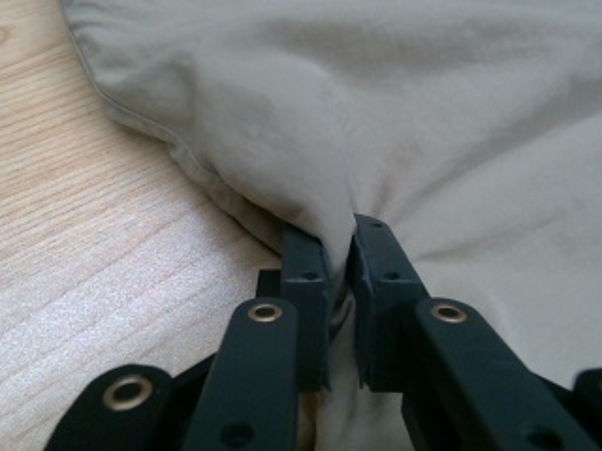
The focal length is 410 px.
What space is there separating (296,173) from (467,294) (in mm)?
52

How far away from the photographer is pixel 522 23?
0.512ft

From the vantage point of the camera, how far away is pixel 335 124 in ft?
0.359

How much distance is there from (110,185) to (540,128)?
15.1 cm

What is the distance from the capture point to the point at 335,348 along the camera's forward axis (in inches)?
3.47

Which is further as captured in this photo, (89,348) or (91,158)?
(91,158)

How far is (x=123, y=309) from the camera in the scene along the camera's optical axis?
10.3 cm

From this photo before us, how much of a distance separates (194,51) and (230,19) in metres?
0.019

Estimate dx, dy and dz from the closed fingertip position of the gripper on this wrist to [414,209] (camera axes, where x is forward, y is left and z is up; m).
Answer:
(0.000, -0.024, 0.012)

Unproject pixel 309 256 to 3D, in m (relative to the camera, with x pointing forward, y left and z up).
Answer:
(0.086, -0.002, -0.006)

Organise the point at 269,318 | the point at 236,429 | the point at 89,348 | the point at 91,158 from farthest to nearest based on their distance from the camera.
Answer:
the point at 91,158
the point at 89,348
the point at 269,318
the point at 236,429

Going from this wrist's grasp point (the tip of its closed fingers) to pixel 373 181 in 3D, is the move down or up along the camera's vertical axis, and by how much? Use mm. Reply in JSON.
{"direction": "up", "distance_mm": 20}

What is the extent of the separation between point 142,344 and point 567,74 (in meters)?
0.180

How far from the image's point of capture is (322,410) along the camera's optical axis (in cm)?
8.0

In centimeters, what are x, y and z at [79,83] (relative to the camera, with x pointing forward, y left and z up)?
(13.4, 7.4, 4.7)

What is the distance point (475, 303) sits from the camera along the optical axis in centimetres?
10.0

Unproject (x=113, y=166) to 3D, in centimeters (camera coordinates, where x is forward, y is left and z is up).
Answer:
(12.2, 5.6, 1.8)

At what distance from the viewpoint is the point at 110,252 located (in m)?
0.109

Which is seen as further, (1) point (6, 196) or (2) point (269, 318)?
(1) point (6, 196)

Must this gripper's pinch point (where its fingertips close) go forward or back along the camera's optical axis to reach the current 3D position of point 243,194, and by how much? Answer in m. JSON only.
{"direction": "back", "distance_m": 0.019}

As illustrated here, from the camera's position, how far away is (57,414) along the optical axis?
9.0 centimetres

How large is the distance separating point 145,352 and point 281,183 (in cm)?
5.3

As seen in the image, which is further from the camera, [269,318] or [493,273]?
[493,273]

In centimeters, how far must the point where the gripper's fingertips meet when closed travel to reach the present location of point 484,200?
5.1

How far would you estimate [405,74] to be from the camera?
13.7cm

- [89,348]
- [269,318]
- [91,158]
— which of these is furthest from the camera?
[91,158]

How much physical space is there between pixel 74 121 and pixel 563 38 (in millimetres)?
184
